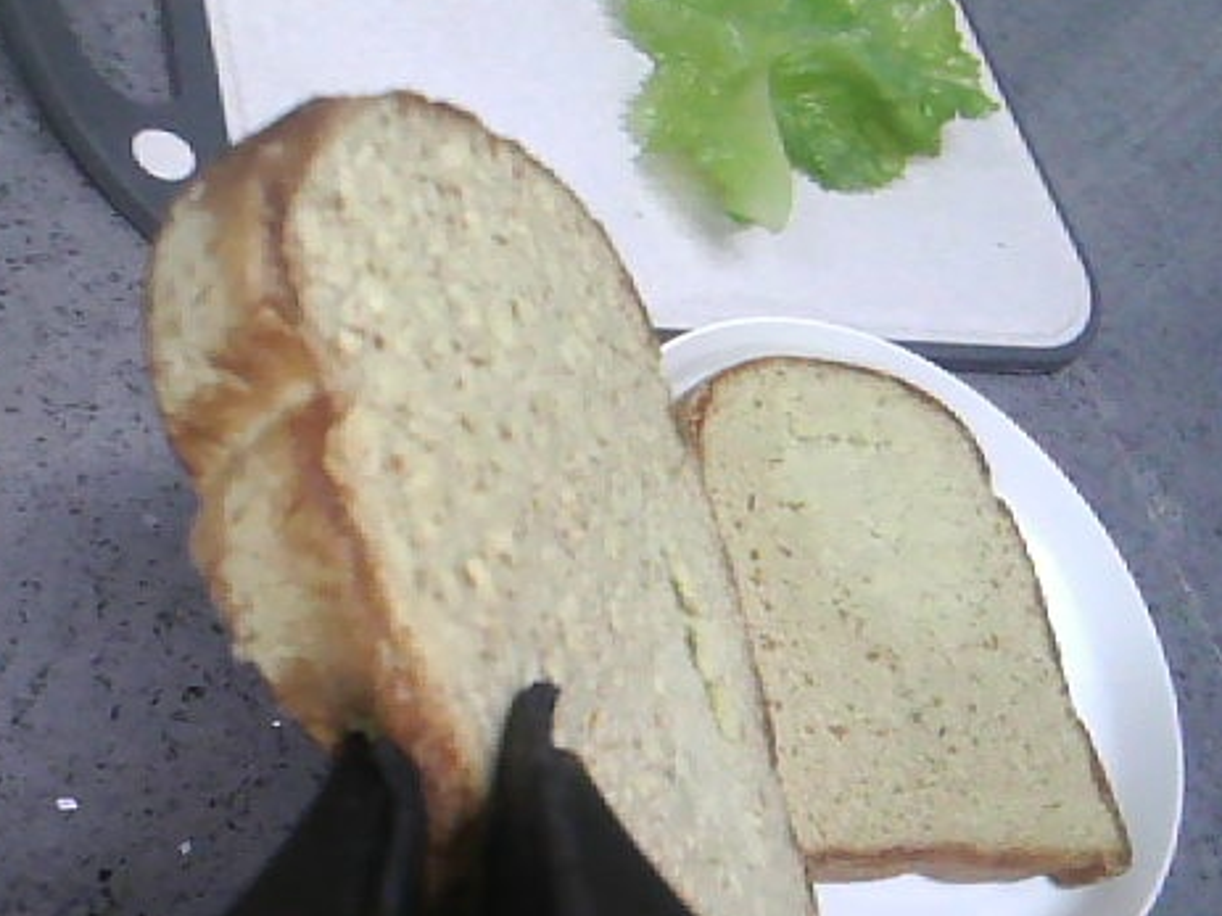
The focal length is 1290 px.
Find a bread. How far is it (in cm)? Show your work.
Pixel: (935, 753)
Edges: (803, 359), (976, 877)
Apparent size = sqrt((976 - 803)^2 + (877 - 359)^2) = 546 px
Actual size ≈ 14.2 cm
Distance = focal length * actual size / apparent size = 1290 * 14.2 / 546 = 33.5 cm
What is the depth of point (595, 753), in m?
0.137
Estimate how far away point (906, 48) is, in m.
0.442
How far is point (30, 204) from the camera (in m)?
0.313
